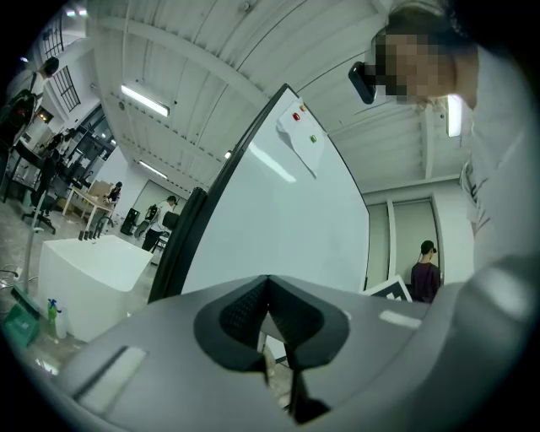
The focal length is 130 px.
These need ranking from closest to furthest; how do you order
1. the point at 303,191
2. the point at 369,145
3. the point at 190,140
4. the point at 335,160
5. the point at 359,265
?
the point at 303,191
the point at 335,160
the point at 359,265
the point at 369,145
the point at 190,140

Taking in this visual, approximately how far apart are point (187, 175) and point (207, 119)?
2412mm

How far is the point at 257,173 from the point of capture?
226mm

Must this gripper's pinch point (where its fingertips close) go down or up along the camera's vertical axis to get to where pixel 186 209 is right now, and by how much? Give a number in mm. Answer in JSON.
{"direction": "up", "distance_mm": 61}

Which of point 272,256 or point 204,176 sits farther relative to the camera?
point 204,176

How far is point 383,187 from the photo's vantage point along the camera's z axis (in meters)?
1.694

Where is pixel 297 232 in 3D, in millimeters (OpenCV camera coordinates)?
(63, 38, 280)

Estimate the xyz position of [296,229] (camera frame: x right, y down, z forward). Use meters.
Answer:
(0.060, 0.032, 0.278)

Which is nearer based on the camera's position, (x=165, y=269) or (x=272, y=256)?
(x=165, y=269)

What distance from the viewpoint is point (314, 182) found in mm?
350

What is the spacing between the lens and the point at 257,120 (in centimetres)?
24.1

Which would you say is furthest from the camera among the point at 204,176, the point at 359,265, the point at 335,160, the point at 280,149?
the point at 204,176

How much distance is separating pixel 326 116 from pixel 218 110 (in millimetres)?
1468

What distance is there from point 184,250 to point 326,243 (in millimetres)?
366

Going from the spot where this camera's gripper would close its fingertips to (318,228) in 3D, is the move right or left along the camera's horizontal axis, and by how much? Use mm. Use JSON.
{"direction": "right", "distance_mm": 129}

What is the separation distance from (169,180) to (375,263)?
644.2cm

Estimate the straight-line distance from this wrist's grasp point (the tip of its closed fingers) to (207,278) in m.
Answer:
0.108

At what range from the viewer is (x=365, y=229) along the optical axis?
0.785 meters

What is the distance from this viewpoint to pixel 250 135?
221 mm

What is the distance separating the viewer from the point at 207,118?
160.9 centimetres

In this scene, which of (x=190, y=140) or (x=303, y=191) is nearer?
(x=303, y=191)

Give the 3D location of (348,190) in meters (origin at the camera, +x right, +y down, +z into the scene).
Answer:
(0.402, -0.128, 0.578)

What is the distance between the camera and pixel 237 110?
4.681ft

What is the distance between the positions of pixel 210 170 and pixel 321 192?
10.567ft

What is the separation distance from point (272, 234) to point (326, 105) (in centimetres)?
166.0

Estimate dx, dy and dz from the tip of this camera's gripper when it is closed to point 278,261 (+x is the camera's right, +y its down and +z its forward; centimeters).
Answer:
(1.0, 3.7, 12.7)

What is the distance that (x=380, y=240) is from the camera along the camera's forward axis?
5.235 feet
